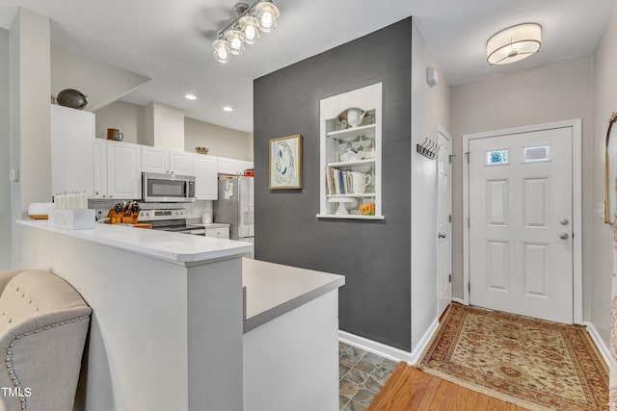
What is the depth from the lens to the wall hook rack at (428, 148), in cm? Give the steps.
Opposite edges: (416, 144), (437, 155)
Physical span across the line of sight ≈ 20.7 cm
Span in the image = √((437 - 416)² + (155 - 144)²) = 24 px
Focal length ≈ 280 px
Distance from the camera = focal length · physical span / span in the image = 280 · 20.7 / 24 = 241.5 cm
